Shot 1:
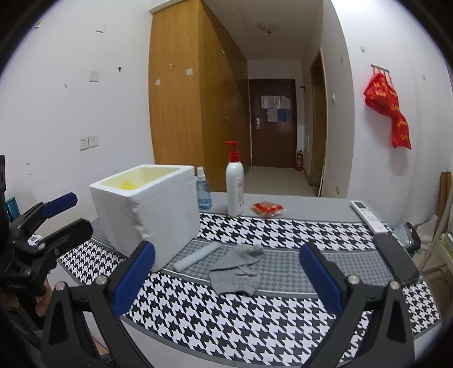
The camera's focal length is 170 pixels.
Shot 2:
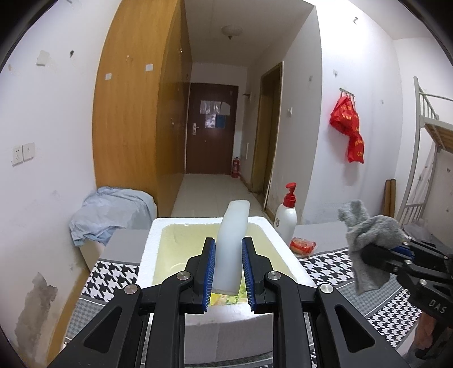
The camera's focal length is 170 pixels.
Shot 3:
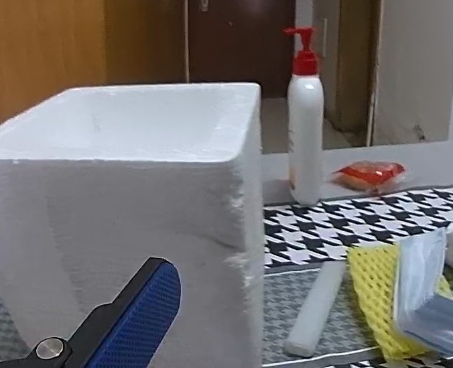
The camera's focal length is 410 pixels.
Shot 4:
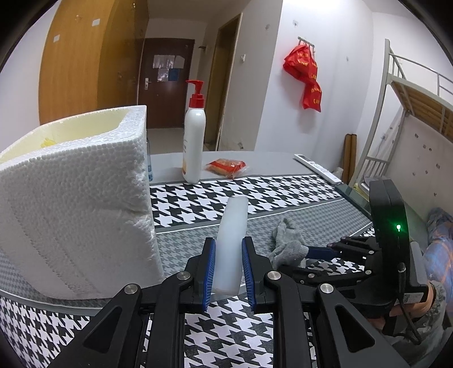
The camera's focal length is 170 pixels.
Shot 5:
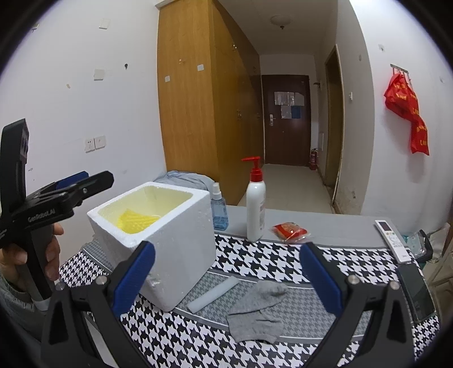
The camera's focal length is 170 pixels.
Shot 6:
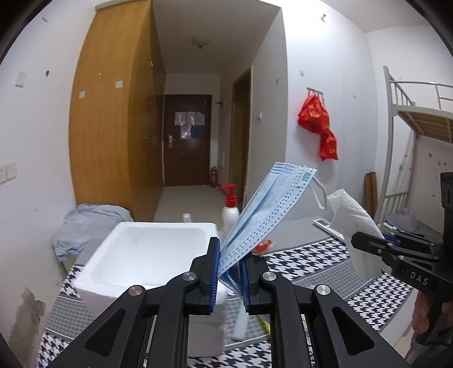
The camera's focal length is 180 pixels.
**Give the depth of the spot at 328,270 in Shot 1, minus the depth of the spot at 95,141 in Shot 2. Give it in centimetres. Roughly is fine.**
-99 cm

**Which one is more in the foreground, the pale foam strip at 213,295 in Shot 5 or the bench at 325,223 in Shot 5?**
The pale foam strip

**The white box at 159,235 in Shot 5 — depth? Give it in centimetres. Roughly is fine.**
20 cm

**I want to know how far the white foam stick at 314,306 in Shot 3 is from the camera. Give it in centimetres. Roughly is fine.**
30 cm

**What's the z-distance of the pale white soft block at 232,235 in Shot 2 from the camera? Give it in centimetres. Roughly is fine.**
13 cm

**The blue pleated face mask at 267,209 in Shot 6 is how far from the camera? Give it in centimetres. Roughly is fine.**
11 cm

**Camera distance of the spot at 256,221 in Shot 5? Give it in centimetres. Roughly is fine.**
38 cm

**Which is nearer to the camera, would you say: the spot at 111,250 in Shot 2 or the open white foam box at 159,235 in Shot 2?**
The open white foam box at 159,235 in Shot 2

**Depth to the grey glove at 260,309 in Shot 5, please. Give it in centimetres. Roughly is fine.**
23 cm

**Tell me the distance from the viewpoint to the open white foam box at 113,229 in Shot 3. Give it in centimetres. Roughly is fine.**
21 cm

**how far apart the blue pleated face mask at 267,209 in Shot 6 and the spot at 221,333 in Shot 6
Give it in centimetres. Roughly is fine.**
17 cm

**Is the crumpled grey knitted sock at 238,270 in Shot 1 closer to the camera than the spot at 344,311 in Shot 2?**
No

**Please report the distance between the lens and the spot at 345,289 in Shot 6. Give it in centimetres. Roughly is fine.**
29 cm

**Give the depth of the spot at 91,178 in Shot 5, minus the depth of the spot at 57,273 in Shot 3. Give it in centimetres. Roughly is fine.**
-10 cm

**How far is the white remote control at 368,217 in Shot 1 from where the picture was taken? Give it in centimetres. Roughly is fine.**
36 cm

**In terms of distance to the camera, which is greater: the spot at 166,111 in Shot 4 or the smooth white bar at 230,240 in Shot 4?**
The spot at 166,111 in Shot 4

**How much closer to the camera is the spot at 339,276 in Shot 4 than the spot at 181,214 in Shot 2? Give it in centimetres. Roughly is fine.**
199 cm

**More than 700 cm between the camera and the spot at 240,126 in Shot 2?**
No

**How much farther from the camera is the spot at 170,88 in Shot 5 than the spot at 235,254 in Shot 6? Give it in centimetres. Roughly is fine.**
125 cm

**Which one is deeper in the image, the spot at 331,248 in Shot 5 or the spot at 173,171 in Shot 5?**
The spot at 173,171 in Shot 5

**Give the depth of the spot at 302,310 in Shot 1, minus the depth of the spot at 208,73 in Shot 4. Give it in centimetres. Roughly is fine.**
-211 cm

